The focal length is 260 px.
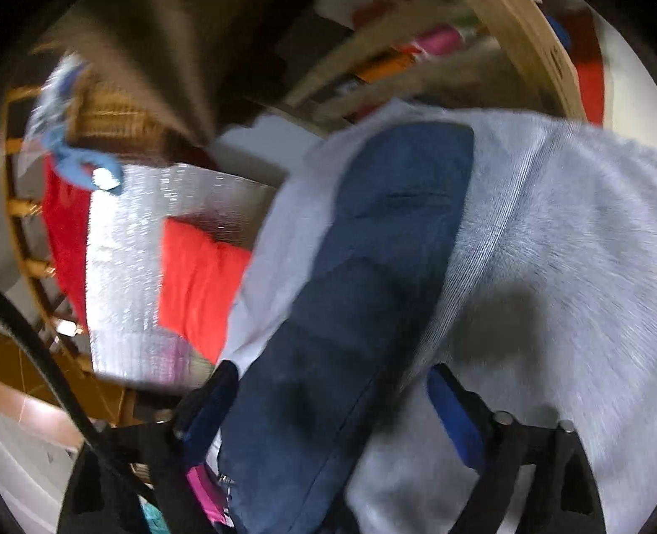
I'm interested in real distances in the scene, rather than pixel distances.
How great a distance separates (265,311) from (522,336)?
1.114 ft

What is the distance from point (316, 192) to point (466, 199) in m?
0.211

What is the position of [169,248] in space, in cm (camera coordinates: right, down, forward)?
(-49.7, -6.7, 69.6)

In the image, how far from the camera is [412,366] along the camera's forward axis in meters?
0.131

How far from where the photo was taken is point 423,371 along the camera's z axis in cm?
12.6

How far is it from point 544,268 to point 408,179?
0.327ft

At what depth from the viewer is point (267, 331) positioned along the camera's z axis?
326mm

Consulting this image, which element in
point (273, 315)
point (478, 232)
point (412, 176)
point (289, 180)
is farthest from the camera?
point (289, 180)

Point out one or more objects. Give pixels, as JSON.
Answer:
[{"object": "sleeve", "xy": [368, 289]}]

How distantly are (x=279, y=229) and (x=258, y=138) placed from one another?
50.9 cm

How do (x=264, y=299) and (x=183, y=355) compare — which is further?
(x=183, y=355)

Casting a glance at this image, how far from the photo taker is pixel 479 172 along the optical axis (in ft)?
0.426

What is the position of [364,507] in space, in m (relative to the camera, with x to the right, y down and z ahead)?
(0.025, 0.163, 0.116)

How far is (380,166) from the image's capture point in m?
0.177

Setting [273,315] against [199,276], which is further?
[199,276]

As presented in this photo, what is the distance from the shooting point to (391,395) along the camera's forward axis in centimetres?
13.5

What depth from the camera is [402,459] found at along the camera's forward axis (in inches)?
4.38

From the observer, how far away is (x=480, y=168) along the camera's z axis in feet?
0.426
